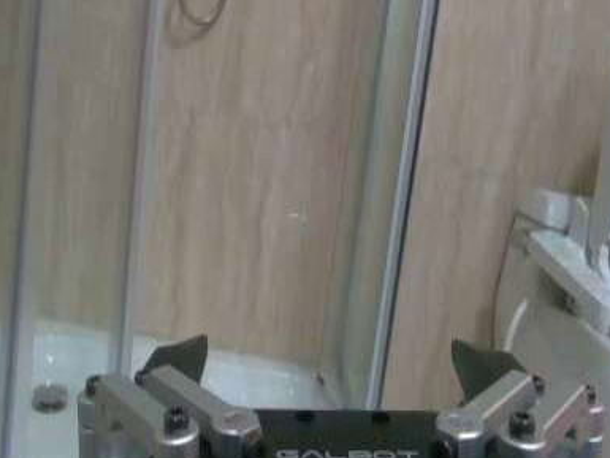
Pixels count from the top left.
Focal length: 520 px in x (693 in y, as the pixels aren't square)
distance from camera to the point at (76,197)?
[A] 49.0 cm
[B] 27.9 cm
[A] 49.0 cm
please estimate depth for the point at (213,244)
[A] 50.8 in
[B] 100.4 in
[A] 50.8 in
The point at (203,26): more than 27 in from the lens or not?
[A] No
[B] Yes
[B] Yes
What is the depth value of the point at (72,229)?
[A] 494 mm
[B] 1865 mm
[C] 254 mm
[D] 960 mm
[A] 494 mm
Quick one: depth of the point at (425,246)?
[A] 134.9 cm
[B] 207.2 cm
[A] 134.9 cm
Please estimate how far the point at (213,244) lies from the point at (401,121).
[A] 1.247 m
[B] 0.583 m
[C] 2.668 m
[B] 0.583 m
